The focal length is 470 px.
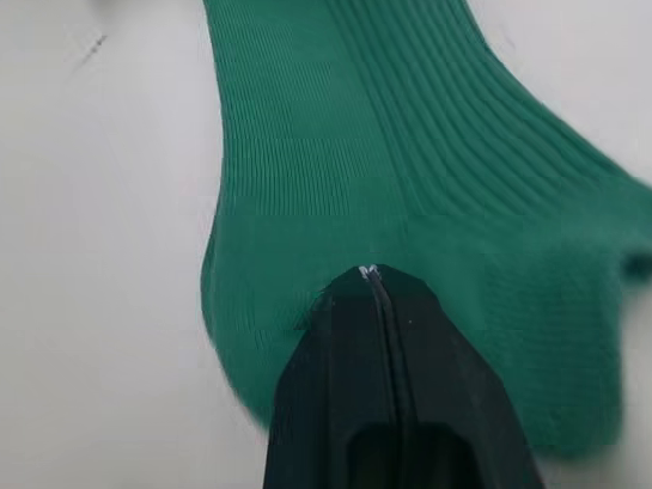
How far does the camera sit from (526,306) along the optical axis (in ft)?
0.285

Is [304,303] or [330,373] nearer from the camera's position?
[330,373]

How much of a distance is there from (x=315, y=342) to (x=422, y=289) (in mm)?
21

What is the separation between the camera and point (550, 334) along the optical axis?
83mm

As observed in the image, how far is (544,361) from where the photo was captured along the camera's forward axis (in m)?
0.081

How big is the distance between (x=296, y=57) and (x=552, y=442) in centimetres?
11.0

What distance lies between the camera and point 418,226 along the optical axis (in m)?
0.105

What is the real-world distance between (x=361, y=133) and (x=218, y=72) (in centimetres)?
4.7

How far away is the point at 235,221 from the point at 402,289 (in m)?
0.046

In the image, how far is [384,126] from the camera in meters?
0.118

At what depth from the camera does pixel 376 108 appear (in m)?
0.121

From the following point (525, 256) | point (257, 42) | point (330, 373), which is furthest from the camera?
point (257, 42)

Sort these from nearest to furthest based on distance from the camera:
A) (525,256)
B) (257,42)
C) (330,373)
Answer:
1. (330,373)
2. (525,256)
3. (257,42)

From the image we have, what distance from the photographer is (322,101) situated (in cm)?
12.2

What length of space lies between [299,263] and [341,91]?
0.051m

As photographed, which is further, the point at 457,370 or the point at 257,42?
the point at 257,42

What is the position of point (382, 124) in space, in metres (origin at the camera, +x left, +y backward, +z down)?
(-0.014, -0.119, -0.031)

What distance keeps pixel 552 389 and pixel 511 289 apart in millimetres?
19

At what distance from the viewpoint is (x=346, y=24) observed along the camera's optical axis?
5.34 inches

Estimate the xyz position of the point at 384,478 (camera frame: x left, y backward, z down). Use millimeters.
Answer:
(-8, -61, 30)

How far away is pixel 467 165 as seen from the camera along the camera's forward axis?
0.110m

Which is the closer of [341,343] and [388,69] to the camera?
[341,343]

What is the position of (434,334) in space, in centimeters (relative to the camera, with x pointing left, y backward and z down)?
(-1.6, -6.9, 1.3)
